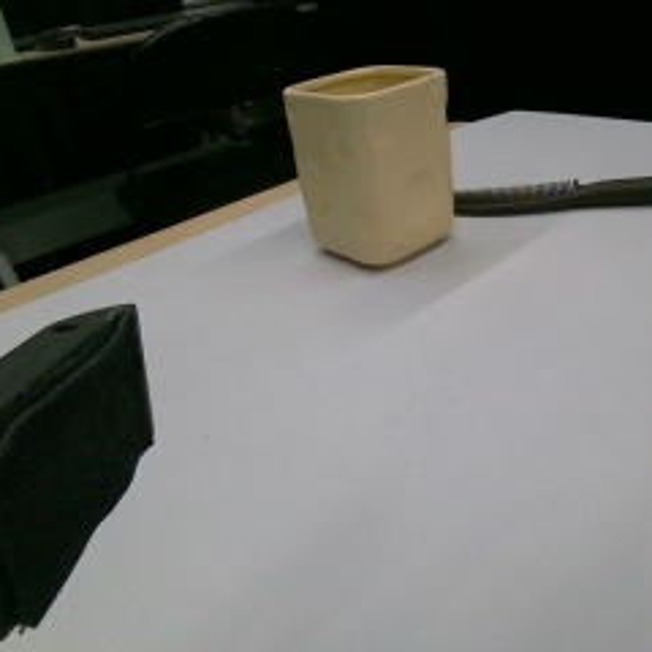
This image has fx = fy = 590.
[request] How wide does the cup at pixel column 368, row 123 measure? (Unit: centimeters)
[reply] Approx. 9.5 centimeters.
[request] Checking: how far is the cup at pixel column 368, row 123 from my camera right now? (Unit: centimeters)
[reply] Approx. 33.2 centimeters.
